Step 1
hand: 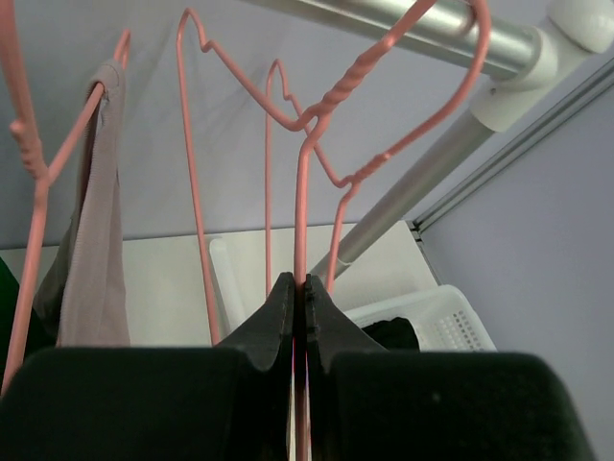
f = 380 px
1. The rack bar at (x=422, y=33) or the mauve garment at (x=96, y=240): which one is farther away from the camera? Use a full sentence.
Of the rack bar at (x=422, y=33) and the mauve garment at (x=96, y=240), the more distant from the viewpoint is the mauve garment.
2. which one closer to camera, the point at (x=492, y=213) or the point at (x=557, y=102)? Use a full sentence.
When the point at (x=492, y=213) and the point at (x=557, y=102) are compared by distance to the camera, the closer is the point at (x=557, y=102).
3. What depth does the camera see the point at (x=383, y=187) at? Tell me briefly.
The point at (x=383, y=187) sits 72.6 cm from the camera.
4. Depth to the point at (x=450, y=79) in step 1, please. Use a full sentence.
The point at (x=450, y=79) in step 1 sits 50.3 cm from the camera.
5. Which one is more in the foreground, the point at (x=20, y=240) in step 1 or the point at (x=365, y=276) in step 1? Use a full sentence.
The nearer to the camera, of the point at (x=20, y=240) in step 1 and the point at (x=365, y=276) in step 1, is the point at (x=20, y=240) in step 1.
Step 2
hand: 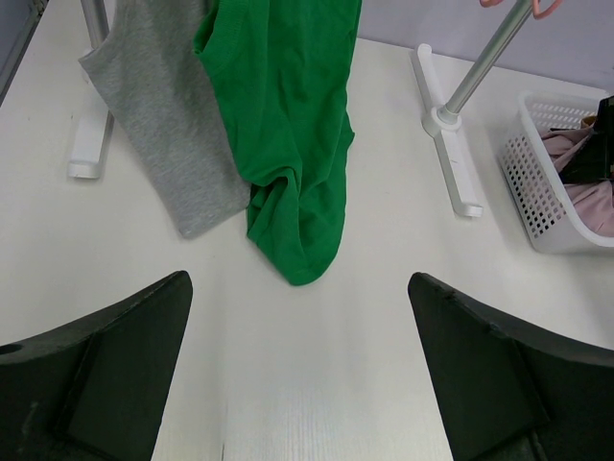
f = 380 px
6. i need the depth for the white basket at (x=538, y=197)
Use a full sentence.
Along the camera's viewing axis, the white basket at (x=538, y=197) is 52.1 cm out.
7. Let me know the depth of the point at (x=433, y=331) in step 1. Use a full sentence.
The point at (x=433, y=331) in step 1 lies at roughly 73.2 cm from the camera.
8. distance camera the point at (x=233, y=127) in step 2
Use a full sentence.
Seen from the camera, the point at (x=233, y=127) in step 2 lies at a depth of 38.6 cm.
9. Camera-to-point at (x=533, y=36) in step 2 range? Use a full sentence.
The depth at the point at (x=533, y=36) in step 2 is 72.2 cm.
